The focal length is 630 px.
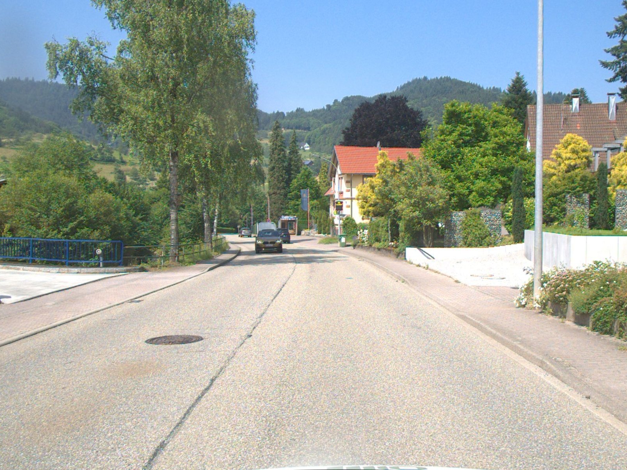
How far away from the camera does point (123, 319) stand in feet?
38.5

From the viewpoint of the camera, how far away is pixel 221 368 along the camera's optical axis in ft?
23.5

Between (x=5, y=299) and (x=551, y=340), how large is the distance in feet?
43.1

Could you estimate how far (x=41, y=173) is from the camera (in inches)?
1422

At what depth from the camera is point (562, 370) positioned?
677cm

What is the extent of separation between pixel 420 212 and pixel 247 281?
12.4m

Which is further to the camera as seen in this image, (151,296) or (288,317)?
(151,296)

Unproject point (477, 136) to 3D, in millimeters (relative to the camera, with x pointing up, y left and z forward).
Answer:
(5994, -10518, 40124)

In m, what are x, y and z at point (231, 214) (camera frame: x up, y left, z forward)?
(2.12, 9.00, 69.57)

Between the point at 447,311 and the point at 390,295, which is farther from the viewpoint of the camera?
the point at 390,295

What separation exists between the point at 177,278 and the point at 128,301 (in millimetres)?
6688

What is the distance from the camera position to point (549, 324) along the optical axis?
9622mm

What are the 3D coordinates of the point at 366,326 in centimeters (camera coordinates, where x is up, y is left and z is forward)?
(-143, -88, 1038)

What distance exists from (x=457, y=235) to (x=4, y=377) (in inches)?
997

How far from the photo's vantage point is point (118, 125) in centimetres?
2611

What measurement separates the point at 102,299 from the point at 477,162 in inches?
1119

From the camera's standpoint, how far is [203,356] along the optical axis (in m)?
7.92

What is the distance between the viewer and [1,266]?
78.7 ft

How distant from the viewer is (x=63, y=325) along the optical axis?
11069 mm

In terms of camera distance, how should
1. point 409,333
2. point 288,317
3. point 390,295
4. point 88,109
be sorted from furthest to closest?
point 88,109, point 390,295, point 288,317, point 409,333

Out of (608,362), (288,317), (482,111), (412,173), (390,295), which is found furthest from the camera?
(482,111)

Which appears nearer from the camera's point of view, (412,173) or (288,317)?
(288,317)

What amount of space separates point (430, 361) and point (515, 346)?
4.96 feet
